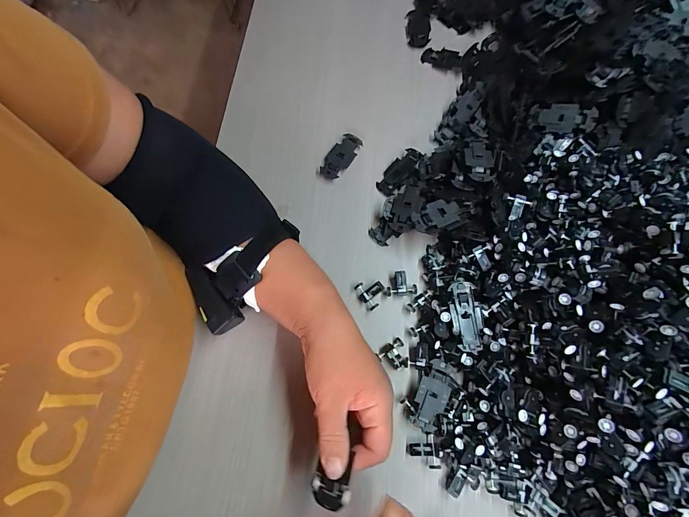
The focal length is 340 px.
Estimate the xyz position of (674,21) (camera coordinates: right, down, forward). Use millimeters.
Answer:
(362, -260, 370)

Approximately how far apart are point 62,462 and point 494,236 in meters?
0.380

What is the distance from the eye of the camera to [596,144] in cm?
36.4

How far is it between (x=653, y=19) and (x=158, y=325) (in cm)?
58.3

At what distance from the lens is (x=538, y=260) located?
12.56 inches

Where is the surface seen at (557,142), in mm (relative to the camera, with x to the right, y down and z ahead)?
(239, -130, 378)

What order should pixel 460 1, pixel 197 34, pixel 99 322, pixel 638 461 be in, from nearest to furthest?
pixel 99 322
pixel 638 461
pixel 460 1
pixel 197 34

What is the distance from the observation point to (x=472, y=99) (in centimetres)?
41.4

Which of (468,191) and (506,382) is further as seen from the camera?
(468,191)

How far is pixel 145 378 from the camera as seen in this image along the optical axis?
259 mm

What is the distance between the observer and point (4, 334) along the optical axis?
0.173 metres

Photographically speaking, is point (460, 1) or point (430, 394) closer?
point (430, 394)

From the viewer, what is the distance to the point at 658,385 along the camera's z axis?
9.54 inches

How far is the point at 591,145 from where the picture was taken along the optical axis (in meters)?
0.364

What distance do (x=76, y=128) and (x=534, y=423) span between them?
409 mm

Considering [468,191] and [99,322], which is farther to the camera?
[468,191]

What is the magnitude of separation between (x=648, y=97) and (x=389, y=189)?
29.0 centimetres

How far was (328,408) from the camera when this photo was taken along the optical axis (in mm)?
261

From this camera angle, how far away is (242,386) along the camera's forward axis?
36.3cm

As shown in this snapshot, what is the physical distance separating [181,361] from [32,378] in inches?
5.10

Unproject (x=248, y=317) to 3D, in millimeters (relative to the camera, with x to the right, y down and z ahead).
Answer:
(-102, 62, 356)

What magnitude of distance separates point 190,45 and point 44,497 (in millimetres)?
1707

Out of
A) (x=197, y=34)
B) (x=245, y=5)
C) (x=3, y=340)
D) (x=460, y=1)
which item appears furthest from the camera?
(x=197, y=34)
